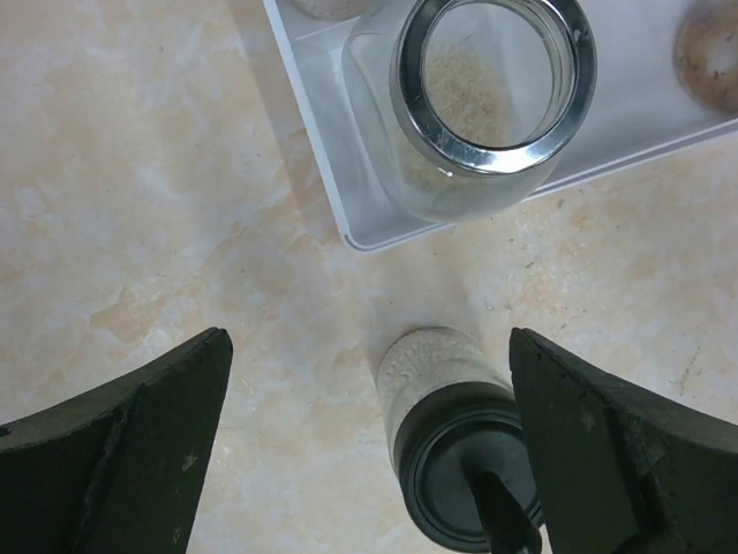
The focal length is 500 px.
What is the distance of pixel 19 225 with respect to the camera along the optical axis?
0.268 m

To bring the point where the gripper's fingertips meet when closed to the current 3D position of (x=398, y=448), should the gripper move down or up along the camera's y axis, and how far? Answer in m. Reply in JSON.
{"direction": "down", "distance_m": 0.049}

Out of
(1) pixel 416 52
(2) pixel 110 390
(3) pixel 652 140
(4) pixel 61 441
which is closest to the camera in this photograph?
(4) pixel 61 441

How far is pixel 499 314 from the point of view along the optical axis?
11.44 inches

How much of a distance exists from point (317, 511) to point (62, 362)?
172mm

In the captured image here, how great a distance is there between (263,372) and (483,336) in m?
0.130

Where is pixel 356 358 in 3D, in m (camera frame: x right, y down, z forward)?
(-0.007, 0.047, 0.290)

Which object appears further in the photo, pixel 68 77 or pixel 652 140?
pixel 652 140

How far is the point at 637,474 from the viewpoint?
3.15 inches

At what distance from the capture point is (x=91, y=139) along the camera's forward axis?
0.864 ft

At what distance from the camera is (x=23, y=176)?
0.264 meters

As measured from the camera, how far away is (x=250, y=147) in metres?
0.269

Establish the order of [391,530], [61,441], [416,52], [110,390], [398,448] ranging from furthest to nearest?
1. [391,530]
2. [398,448]
3. [416,52]
4. [110,390]
5. [61,441]

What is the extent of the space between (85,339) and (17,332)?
0.123 feet

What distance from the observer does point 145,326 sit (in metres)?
0.280

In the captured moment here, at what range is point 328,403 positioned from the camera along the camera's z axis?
0.293 m

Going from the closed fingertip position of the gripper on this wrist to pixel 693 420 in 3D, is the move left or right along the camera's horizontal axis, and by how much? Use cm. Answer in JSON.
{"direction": "right", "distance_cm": 5.5}

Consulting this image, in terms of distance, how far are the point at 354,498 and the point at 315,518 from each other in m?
0.027

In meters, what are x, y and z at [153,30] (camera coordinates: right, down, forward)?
(-0.112, -0.128, 0.257)

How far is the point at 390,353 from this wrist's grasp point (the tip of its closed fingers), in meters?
0.134

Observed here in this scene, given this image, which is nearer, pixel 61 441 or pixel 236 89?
pixel 61 441

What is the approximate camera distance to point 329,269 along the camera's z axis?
11.06 inches

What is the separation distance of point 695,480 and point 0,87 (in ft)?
1.078

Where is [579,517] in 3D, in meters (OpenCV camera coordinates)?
(0.043, 0.049, 0.102)

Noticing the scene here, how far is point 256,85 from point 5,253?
165mm

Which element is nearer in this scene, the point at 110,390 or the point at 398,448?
the point at 110,390

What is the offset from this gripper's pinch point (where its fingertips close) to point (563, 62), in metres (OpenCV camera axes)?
(0.066, -0.091, 0.018)
